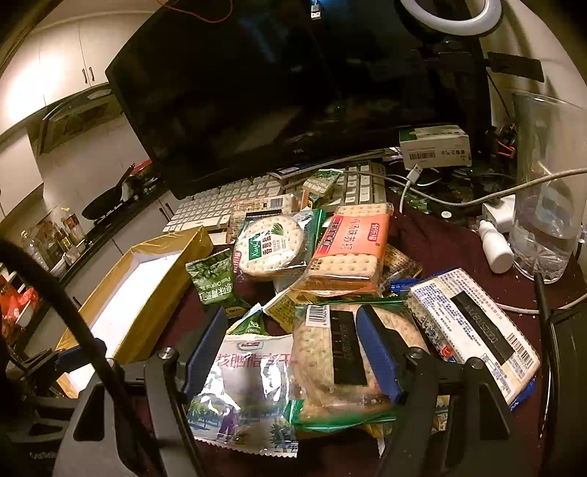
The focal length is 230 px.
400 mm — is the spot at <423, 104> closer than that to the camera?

yes

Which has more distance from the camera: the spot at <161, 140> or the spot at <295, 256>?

spot at <161, 140>

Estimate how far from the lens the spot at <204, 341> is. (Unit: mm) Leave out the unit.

83

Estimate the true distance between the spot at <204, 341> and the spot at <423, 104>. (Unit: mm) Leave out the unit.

371

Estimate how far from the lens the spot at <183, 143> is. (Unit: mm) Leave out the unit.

406

